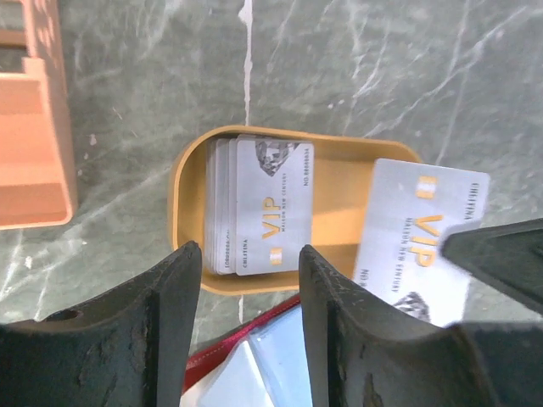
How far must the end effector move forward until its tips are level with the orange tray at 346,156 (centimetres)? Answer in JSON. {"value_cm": 13.5}
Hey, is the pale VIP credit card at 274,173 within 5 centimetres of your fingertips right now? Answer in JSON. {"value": false}
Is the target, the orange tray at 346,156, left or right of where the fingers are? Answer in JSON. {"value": "right"}
